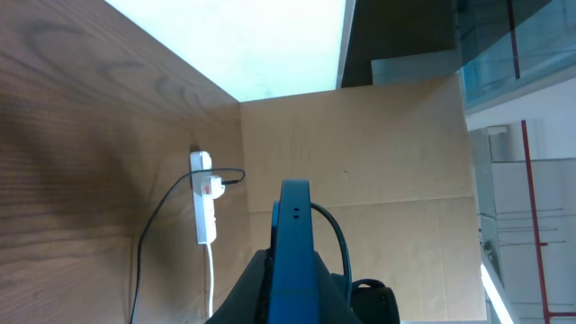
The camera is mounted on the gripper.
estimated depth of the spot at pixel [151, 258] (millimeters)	480
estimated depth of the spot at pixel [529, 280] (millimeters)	2641
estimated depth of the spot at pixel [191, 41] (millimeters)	586
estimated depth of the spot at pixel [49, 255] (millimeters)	307
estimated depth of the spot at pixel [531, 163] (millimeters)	2649
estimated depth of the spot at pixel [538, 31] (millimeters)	2549
